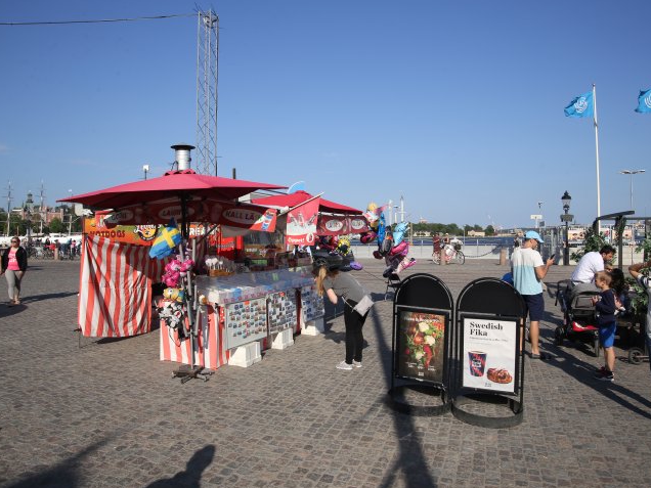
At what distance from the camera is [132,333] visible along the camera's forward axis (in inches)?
341

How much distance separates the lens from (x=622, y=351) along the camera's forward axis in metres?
7.44

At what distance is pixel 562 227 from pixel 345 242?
19.8 metres

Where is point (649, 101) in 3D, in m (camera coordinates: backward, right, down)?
(-24.83, 17.56, -7.71)

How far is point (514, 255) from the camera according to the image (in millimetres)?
7045

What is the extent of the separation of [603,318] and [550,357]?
5.00 feet

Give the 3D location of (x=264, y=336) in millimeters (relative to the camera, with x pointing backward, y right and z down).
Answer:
(-7301, -944, 1431)

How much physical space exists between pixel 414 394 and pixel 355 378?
89 cm

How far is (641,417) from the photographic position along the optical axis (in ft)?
15.7

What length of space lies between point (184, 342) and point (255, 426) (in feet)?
8.30

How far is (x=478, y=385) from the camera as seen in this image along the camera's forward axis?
490cm

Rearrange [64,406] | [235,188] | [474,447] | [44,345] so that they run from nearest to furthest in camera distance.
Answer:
[474,447] < [64,406] < [235,188] < [44,345]

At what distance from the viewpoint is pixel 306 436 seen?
4451 mm

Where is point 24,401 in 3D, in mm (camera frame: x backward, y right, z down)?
(-5391, -3415, 1785)

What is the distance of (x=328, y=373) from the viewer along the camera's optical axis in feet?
21.0

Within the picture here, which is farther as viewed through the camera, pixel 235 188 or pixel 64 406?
pixel 235 188

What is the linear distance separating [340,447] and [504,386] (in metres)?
1.84

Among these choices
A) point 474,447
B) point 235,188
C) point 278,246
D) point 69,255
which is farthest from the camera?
point 69,255

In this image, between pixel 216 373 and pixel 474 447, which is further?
pixel 216 373

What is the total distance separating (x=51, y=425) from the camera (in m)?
4.75

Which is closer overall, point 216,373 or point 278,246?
point 216,373

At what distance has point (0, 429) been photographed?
4.63 m

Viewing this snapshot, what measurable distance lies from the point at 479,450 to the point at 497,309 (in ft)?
4.66
